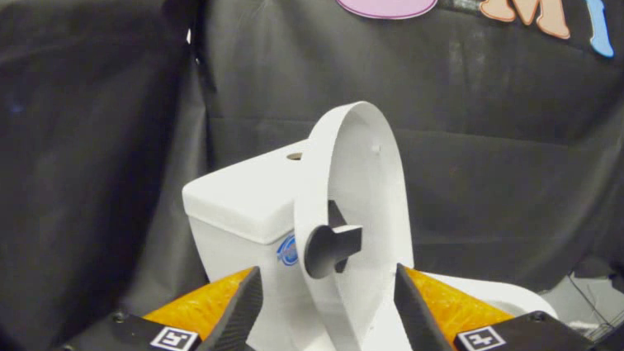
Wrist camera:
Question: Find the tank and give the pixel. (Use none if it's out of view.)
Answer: column 243, row 202

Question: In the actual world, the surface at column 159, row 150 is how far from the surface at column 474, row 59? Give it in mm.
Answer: 773

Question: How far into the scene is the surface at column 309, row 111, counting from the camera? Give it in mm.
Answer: 651

